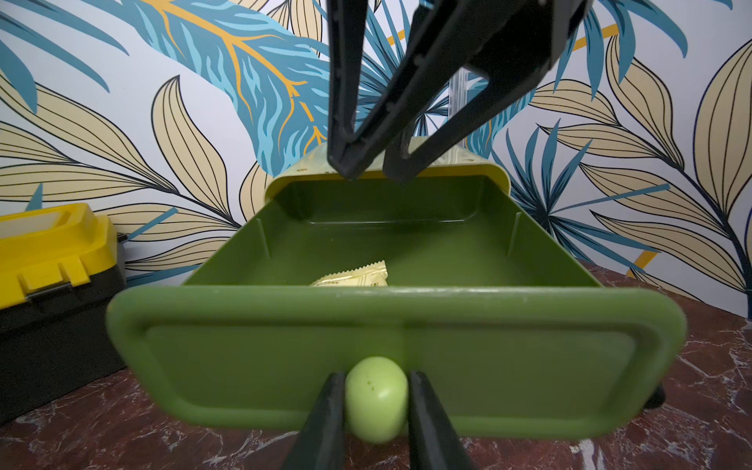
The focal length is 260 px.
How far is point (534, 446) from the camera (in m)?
0.234
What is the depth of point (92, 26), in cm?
36.5
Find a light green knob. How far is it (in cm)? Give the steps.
Location: (377, 380)
Endpoints: (345, 400), (407, 400)
Size in the image = 407 − 345 = 62 px
True size ≈ 1.9 cm
Depth = focal length × true size ÷ size in the image = 260 × 1.9 ÷ 62 = 8.0 cm
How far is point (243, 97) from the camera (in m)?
0.480
